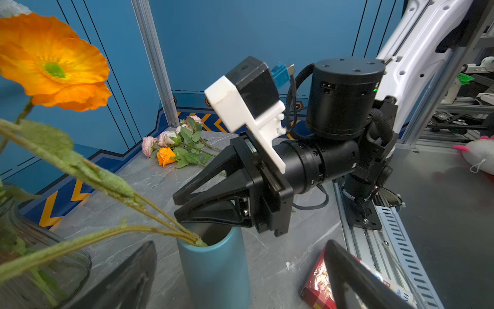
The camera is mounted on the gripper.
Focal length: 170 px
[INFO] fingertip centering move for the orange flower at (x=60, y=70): 13.8 centimeters left / 8.0 centimeters up.
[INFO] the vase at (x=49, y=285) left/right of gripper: Left.
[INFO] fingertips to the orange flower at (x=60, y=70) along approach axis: 8.7 centimeters.
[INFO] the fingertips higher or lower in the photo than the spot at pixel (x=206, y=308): Higher.
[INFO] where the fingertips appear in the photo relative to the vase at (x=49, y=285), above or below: Above.
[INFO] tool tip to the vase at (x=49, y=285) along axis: 11.1 centimeters.
